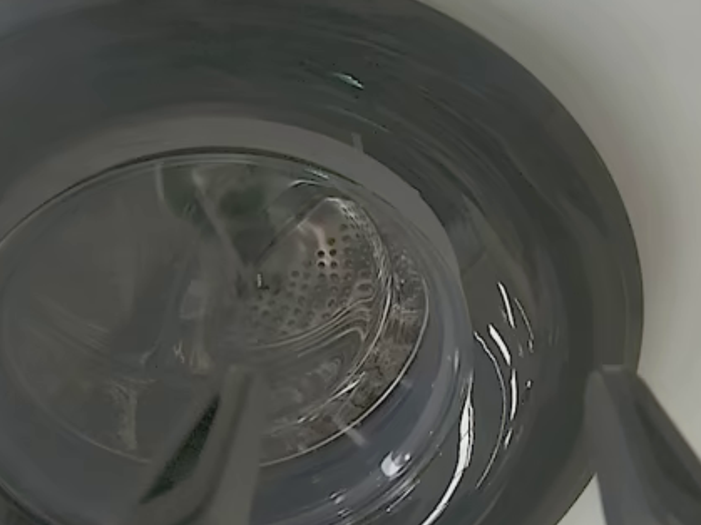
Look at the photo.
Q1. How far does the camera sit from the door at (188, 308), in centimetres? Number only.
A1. 51.0

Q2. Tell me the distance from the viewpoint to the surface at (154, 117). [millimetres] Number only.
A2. 397

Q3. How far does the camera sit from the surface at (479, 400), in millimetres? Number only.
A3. 517

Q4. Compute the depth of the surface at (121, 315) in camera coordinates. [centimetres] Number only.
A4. 49.8

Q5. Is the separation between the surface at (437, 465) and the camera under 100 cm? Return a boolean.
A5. True

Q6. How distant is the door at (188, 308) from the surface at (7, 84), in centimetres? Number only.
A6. 18.6

